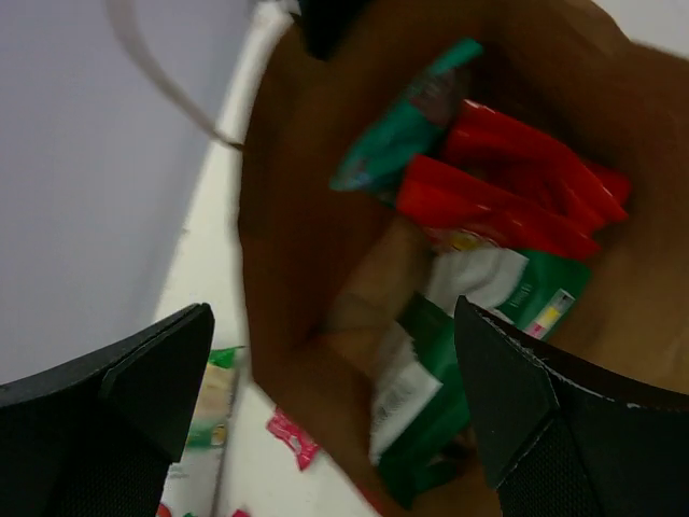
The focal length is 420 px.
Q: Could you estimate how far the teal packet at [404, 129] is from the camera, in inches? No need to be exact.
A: Approx. 11 inches.
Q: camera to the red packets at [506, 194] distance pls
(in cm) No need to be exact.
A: Approx. 27 centimeters.
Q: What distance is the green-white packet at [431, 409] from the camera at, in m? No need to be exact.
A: Approx. 0.24 meters.
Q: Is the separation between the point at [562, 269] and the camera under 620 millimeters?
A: Yep.
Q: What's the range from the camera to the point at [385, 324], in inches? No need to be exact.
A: Approx. 17 inches.
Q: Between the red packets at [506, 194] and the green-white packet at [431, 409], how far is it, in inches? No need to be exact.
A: Approx. 6 inches.
